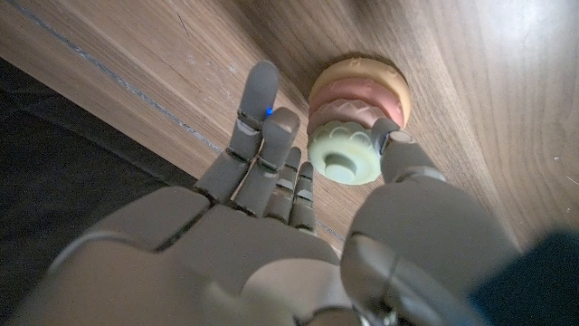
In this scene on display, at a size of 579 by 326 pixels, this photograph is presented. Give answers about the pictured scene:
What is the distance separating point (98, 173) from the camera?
465 millimetres

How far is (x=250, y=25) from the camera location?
17.5 cm

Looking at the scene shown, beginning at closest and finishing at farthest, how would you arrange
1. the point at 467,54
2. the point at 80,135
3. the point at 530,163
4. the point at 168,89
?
the point at 467,54, the point at 530,163, the point at 168,89, the point at 80,135

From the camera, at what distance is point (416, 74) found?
160 millimetres

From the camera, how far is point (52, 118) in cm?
43.6

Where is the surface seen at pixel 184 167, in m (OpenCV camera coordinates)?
(-0.297, -0.008, 0.553)

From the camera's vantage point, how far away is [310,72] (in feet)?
0.626

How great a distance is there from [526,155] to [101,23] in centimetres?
45.7

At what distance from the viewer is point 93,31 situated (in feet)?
0.816

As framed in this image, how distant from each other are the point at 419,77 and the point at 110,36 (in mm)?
343

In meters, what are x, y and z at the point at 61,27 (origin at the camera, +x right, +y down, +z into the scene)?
(-0.301, -0.172, 0.264)

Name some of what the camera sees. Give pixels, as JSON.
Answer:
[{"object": "pale green ring", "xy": [344, 151]}]

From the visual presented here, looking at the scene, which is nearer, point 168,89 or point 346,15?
point 346,15

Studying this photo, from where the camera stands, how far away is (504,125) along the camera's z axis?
0.167m

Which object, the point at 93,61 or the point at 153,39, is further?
the point at 93,61

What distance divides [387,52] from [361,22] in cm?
2.9

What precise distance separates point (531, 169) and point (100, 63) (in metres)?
0.542

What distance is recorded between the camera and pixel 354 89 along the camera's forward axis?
5.94 inches
